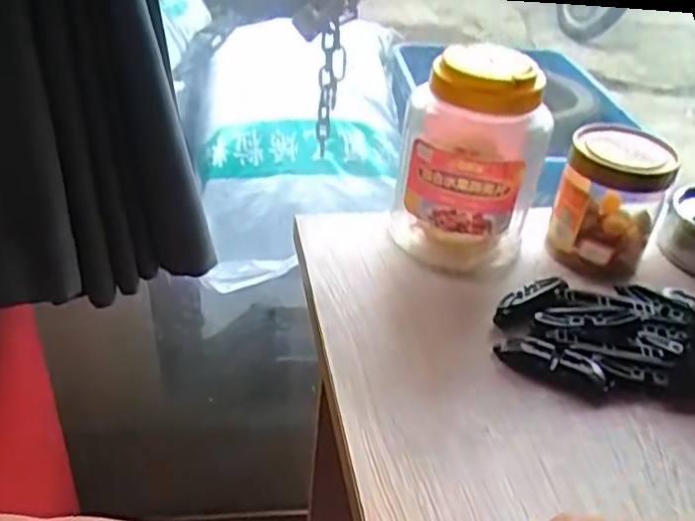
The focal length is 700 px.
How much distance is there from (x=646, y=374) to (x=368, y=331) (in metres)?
0.20

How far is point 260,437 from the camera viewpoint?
1486mm

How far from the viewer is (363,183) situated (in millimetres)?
1230

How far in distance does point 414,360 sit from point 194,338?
71.7cm

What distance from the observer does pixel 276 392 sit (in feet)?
4.58

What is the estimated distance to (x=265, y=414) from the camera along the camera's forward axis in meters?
1.44

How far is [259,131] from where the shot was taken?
3.881 ft

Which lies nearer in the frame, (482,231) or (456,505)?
(456,505)

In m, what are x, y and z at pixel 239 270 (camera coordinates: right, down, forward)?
(-0.167, 0.016, 1.073)

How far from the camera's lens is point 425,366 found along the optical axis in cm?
51.4

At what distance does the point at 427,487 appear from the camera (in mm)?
412

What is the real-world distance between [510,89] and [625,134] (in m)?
0.13

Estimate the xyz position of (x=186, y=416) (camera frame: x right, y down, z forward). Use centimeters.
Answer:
(-31.9, 30.8, 137.9)

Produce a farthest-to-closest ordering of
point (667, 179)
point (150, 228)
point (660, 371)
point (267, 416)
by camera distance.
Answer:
point (267, 416), point (150, 228), point (667, 179), point (660, 371)

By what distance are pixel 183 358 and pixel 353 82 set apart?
0.87m

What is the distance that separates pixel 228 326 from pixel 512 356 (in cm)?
73.1

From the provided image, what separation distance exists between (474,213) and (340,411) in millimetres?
208

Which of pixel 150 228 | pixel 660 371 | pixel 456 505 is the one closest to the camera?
pixel 456 505

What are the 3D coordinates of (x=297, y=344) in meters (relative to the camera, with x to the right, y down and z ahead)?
(-0.092, 0.155, 1.284)

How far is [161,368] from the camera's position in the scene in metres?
1.22

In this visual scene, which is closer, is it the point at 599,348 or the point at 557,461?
the point at 557,461

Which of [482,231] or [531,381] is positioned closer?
[531,381]

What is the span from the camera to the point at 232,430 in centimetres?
144.9
